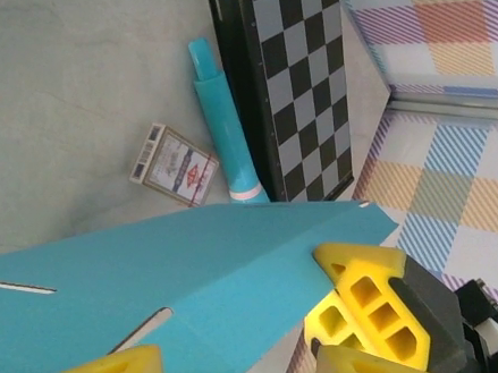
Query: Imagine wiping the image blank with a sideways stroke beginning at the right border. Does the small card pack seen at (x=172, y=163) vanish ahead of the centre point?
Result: no
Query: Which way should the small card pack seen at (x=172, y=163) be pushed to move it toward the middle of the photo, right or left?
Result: right
